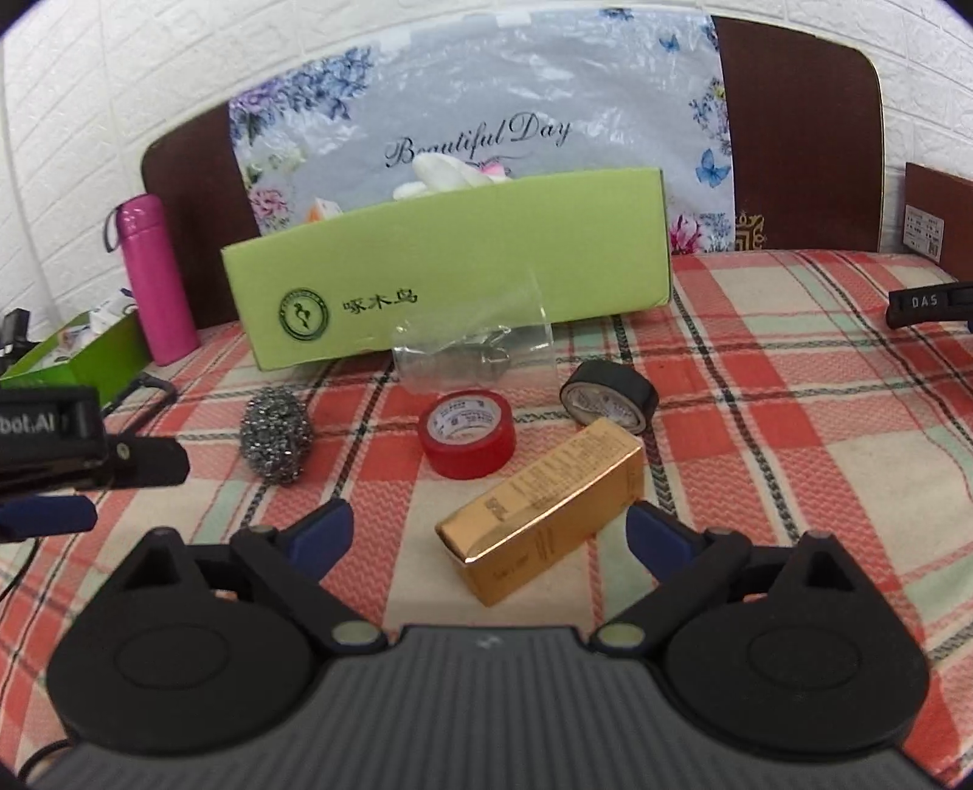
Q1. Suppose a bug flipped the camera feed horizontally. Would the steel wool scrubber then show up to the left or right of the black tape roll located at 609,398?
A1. right

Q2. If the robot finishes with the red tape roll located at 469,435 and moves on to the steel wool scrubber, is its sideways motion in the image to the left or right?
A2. left

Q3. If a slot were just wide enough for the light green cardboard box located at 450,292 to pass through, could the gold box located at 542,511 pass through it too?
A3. yes

